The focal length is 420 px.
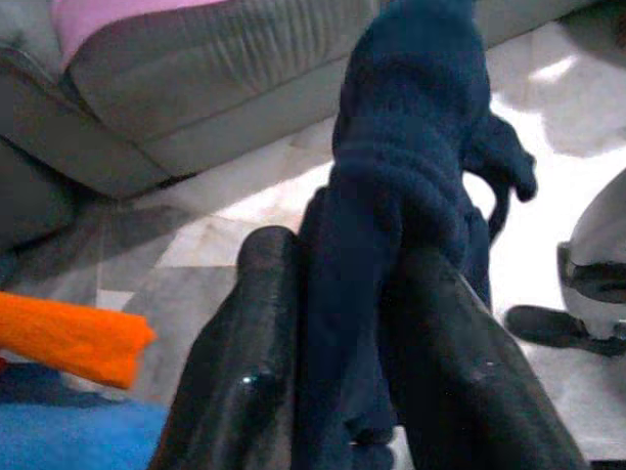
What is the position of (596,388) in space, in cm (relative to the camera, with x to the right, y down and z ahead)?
(46.5, 25.1, 67.3)

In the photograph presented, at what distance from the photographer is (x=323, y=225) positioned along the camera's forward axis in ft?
0.255

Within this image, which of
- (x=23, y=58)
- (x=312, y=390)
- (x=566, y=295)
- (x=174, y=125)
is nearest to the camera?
(x=312, y=390)

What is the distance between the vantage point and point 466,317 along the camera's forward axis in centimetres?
6.3

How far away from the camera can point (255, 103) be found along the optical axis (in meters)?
0.855

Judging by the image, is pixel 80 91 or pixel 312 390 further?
pixel 80 91

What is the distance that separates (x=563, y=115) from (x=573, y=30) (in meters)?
0.285

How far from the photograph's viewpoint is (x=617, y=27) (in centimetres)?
103.1

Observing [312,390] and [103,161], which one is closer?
[312,390]

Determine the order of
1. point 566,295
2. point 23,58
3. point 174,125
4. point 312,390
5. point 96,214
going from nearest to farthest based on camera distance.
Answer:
point 312,390, point 566,295, point 23,58, point 174,125, point 96,214

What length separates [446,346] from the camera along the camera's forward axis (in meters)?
0.061

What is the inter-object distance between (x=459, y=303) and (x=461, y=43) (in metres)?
0.057

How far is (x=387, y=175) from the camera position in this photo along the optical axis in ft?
0.238

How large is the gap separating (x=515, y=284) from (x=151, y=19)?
78.9 cm

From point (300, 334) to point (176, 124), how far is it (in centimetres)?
82.3

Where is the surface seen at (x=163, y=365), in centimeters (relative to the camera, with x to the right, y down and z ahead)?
(-30.9, 26.7, 84.2)

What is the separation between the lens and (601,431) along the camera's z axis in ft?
2.115

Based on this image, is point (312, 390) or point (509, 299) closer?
point (312, 390)

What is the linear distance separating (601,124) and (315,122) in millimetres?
654

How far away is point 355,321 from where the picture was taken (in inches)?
2.88

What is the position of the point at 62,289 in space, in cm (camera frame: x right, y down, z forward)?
(-58.5, 12.7, 95.2)

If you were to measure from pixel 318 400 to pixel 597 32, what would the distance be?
1.320m

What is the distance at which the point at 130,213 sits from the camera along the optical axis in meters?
1.007
